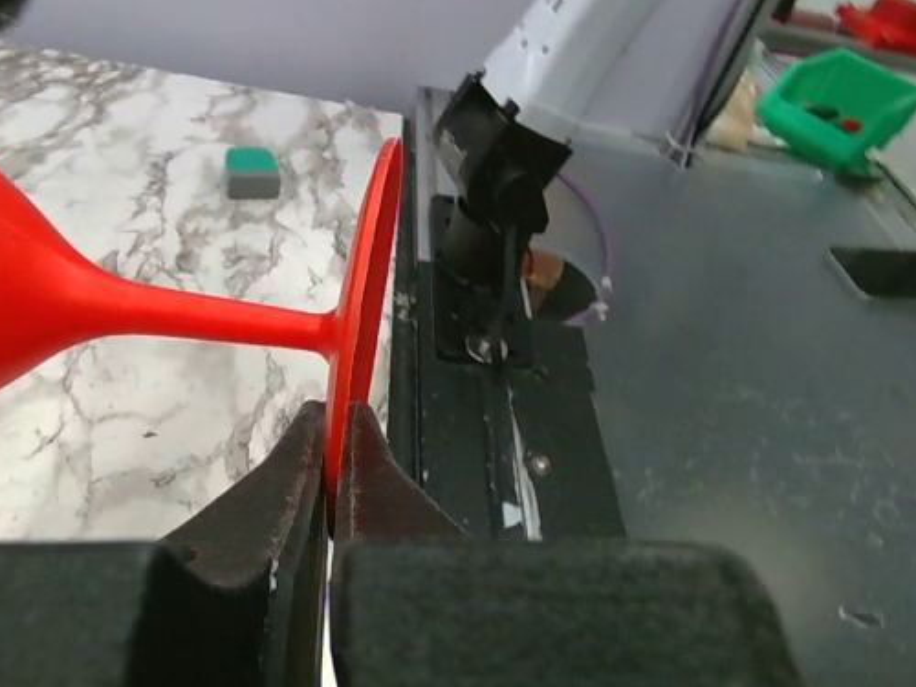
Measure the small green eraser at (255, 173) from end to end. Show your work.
Physical size ≈ 4.4 cm
Endpoints: (226, 173), (279, 173)
Apparent size = 279 − 226 = 53 px
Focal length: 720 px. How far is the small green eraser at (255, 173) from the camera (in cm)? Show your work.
Distance = focal length × physical size ÷ apparent size = 720 × 4.4 ÷ 53 = 59.8 cm
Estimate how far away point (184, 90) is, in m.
0.72
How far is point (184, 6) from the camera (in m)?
0.73
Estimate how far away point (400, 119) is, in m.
0.75
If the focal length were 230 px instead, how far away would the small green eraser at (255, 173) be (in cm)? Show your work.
Distance = focal length × physical size ÷ apparent size = 230 × 4.4 ÷ 53 = 19.1 cm
